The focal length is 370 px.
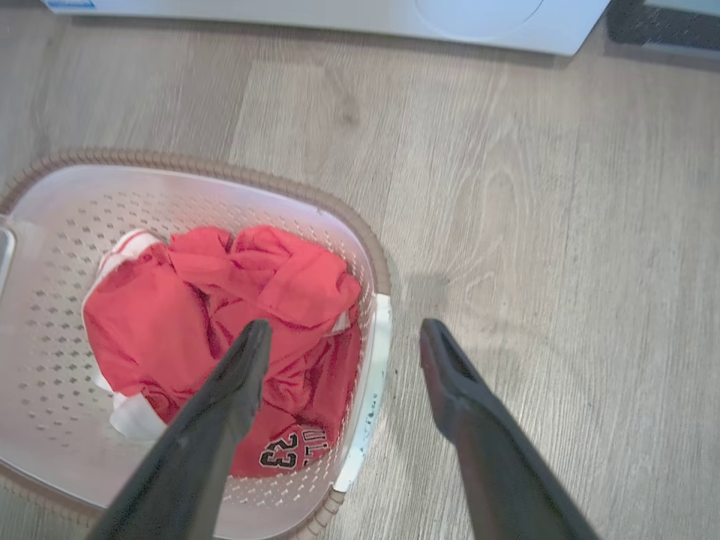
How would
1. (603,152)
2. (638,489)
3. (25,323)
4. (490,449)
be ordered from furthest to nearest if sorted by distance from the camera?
(603,152)
(638,489)
(25,323)
(490,449)

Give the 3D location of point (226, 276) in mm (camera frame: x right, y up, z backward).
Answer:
(-110, -5, -299)

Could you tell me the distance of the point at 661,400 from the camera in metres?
0.353

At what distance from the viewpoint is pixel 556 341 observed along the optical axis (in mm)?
367

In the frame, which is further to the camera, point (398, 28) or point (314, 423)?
point (398, 28)

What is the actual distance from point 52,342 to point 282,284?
217mm

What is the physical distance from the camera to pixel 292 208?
0.860 feet

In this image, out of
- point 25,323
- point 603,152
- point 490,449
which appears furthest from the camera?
point 603,152

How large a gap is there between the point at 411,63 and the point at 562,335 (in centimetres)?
33.1

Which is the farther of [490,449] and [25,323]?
[25,323]

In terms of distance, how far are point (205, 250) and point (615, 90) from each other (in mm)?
462

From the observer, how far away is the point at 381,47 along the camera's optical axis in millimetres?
419

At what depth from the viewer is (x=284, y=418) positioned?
1.022 ft

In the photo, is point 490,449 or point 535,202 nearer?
point 490,449

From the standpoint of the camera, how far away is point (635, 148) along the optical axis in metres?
0.396

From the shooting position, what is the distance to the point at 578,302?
1.220 ft

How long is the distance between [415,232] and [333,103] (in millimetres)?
174

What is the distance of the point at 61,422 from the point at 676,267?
0.595 meters

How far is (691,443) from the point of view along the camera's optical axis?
345 millimetres

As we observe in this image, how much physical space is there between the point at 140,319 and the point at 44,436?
12.0 centimetres

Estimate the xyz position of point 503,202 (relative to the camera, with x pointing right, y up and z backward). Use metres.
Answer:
(0.148, 0.070, -0.390)

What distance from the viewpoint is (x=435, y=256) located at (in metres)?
0.384

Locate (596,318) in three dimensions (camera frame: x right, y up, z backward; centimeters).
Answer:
(23.0, -4.7, -36.9)
